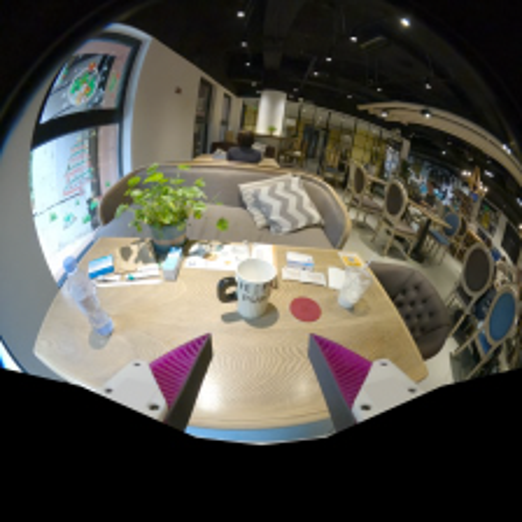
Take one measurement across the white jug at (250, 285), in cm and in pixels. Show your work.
True size ~ 11.6 cm
Opposite edges: (235, 301), (270, 266)
Apparent size = sqrt((270 - 235)**2 + (301 - 266)**2) = 49 px
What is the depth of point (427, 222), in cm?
228.4
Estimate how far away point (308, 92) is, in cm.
399.6
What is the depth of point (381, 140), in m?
4.905
